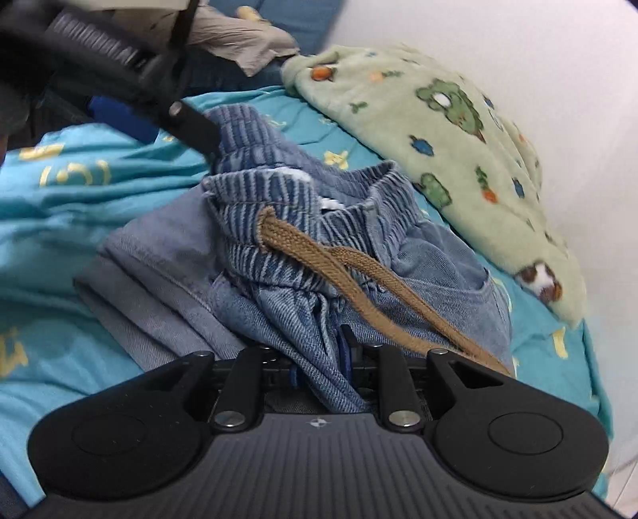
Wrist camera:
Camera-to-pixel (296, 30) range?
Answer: about 37.4 in
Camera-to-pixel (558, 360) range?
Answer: about 13.1 in
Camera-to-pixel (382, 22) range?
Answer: about 34.8 in
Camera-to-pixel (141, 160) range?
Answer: about 9.9 in
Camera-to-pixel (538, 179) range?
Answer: about 32.3 in
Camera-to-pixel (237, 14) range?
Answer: about 35.9 in
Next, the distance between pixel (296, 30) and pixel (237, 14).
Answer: about 11.1 in
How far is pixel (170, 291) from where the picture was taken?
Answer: about 6.2 in
